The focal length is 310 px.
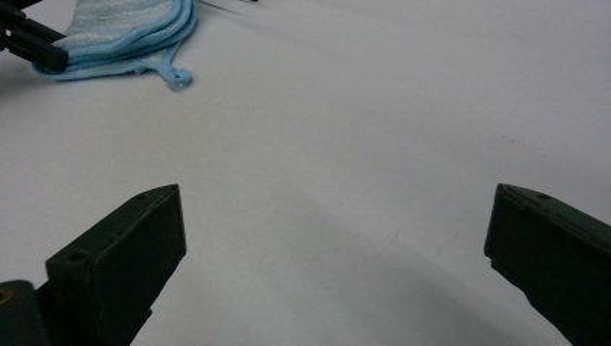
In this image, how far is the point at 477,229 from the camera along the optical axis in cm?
13.5

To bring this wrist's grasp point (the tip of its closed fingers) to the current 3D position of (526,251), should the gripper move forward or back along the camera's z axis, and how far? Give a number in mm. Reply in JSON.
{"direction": "back", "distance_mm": 36}

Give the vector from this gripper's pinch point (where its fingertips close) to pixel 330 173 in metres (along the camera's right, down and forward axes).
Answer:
(0.005, -0.006, 0.056)

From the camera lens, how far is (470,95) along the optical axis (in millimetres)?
184

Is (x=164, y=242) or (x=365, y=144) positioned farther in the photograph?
(x=365, y=144)

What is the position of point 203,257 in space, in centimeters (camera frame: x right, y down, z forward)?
(-4.9, 4.1, 15.2)

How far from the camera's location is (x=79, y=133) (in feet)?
0.782

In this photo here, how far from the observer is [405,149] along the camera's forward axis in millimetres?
169

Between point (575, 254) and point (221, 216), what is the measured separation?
0.142 meters

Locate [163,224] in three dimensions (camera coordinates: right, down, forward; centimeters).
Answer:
(-3.6, 1.3, 8.0)

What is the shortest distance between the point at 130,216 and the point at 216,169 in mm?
117

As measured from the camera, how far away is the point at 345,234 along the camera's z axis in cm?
14.5

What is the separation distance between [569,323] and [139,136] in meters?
0.240

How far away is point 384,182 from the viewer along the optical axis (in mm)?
159

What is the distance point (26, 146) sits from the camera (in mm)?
241

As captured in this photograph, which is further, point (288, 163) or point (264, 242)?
point (288, 163)

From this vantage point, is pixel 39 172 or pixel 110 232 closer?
pixel 110 232

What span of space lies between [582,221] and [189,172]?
179 mm

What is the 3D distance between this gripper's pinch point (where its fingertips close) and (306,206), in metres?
0.048

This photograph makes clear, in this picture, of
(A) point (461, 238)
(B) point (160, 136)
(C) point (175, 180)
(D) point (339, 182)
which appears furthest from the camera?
(B) point (160, 136)

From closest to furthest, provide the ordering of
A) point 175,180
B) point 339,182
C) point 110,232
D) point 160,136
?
1. point 110,232
2. point 339,182
3. point 175,180
4. point 160,136

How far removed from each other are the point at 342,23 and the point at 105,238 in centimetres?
25.3

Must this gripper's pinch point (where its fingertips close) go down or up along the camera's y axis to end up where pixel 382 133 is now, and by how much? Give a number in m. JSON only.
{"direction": "up", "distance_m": 0.029}

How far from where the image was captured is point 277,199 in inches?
6.49

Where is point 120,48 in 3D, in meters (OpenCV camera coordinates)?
(-0.162, -0.109, 0.272)

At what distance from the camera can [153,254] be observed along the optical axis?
0.248ft

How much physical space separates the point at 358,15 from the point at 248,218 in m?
0.204
